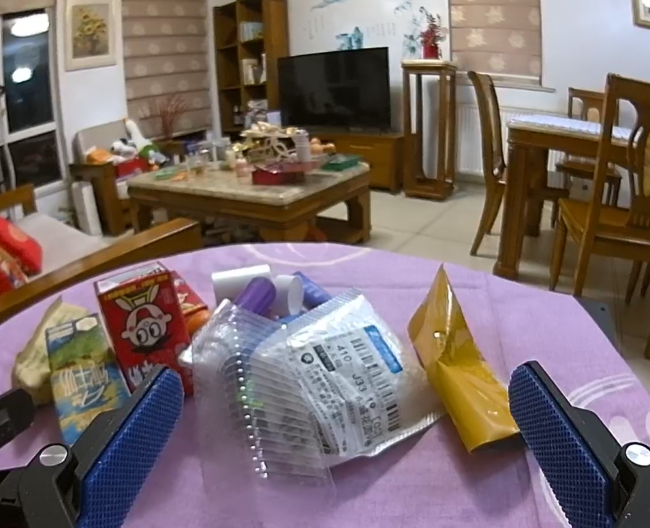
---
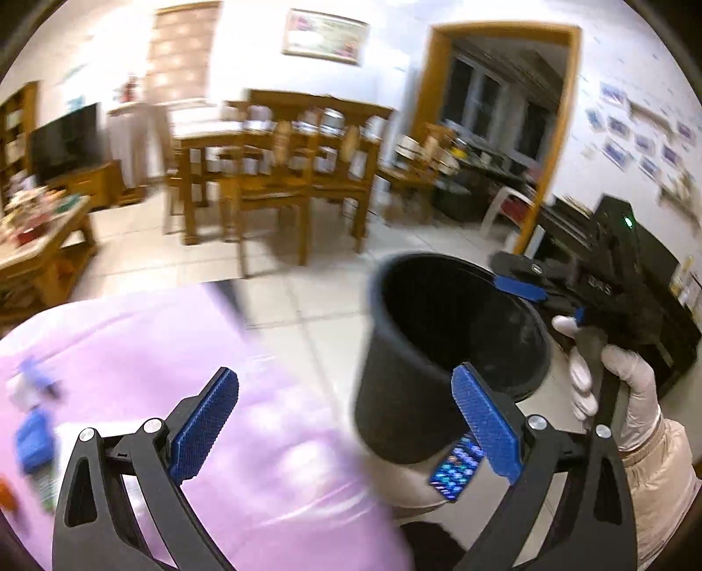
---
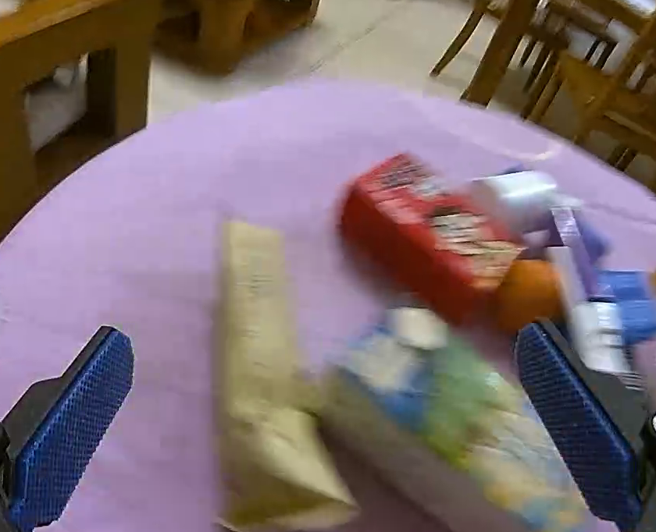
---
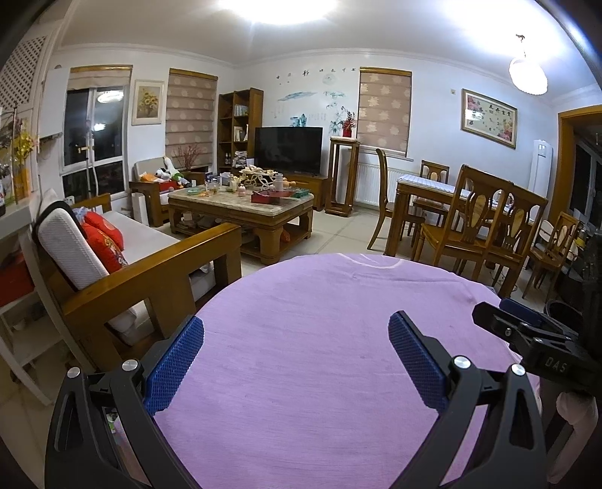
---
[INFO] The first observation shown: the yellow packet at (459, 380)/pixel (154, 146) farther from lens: Pixel (154, 146).
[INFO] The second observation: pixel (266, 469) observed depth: 0.5 ft.
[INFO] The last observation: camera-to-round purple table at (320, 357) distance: 0.9 ft.
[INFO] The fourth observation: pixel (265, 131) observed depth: 11.4 ft.
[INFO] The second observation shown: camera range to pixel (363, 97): 9.2 ft.
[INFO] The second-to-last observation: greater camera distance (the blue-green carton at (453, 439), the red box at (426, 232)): The red box.
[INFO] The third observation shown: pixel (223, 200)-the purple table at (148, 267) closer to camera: The purple table at (148, 267).
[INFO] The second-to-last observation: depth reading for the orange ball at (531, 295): 0.7 ft.
